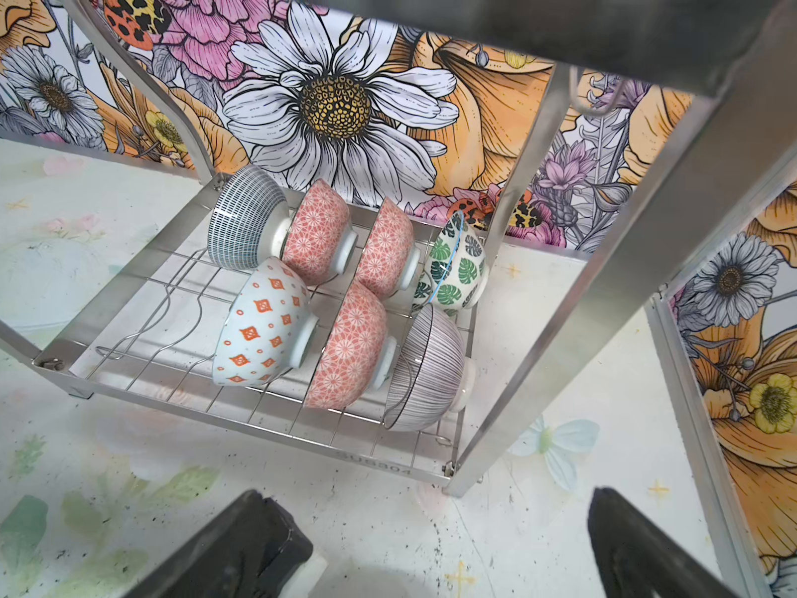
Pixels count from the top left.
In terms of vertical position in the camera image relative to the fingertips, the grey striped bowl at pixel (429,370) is further up.
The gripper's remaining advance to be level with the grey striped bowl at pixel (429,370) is 14.7 cm.
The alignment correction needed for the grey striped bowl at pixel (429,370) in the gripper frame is 0.4 cm to the right and 6.1 cm down.
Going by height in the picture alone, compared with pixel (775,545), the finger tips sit higher.
